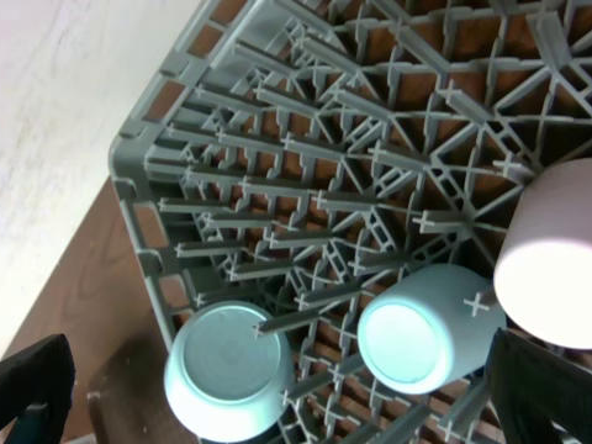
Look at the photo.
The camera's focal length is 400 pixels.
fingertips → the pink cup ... 5.7 inches
